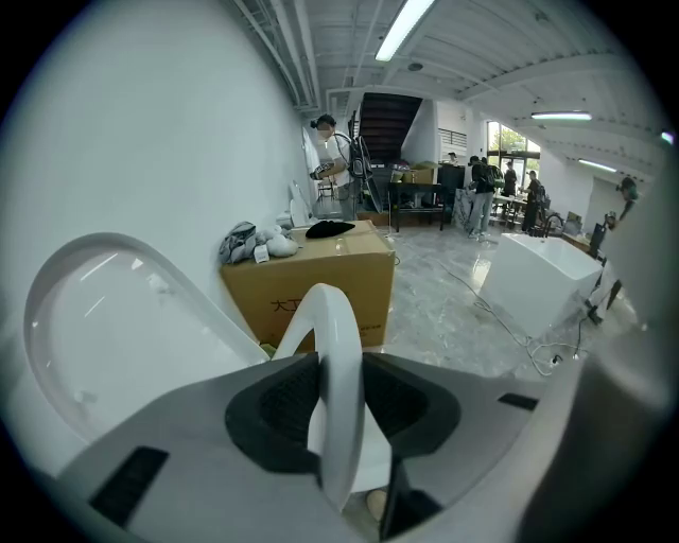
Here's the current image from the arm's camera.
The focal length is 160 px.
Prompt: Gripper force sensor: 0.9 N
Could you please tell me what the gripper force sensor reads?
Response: The gripper force sensor reads 0.9 N.

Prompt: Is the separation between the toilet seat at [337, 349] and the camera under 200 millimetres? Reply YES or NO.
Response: YES

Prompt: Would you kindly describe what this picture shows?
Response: A fisheye view shows a gripper with dark pads at a curved white piece, with a glossy white oval panel on the left, a box with items on top behind it, and several people working further back in a large room.

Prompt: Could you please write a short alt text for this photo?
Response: A wrist-camera view of a gripper around a curved white object in a bright indoor workspace with people in the background.

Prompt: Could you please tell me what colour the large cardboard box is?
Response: The large cardboard box is brown.

